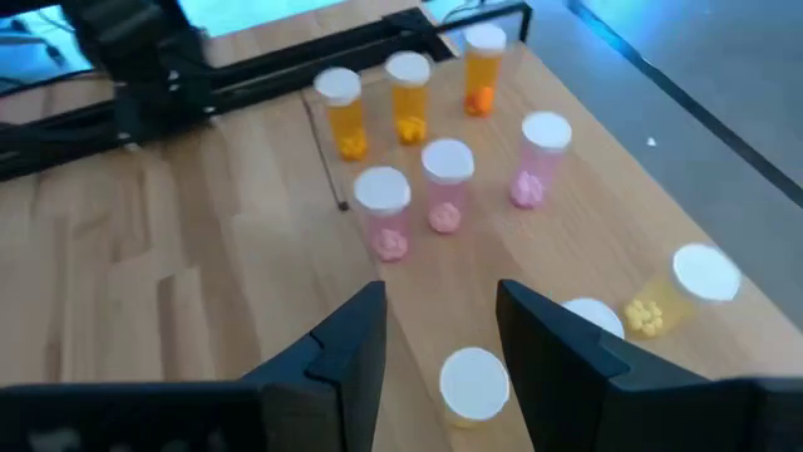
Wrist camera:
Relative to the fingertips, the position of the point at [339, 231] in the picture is higher.
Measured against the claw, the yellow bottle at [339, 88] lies left.
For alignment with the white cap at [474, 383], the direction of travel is right.
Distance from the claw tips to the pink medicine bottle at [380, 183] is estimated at 4 inches.
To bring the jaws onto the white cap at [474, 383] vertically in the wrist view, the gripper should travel 2 inches down.
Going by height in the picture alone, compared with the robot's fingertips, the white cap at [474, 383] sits lower.
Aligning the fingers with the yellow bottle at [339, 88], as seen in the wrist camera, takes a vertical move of 2 inches up.
